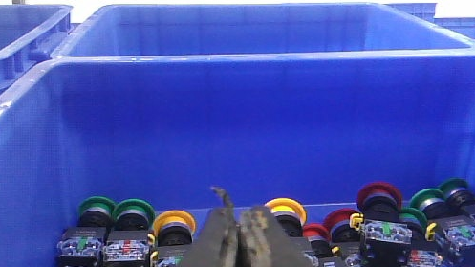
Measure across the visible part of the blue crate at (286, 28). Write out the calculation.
True size ≈ 41.9 cm
Edge pixels: (74, 31), (439, 29)
Apparent size = sqrt((439 - 74)^2 + (31 - 29)^2) = 365 px
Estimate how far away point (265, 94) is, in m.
0.434
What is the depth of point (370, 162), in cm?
47.2
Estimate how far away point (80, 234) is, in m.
0.393
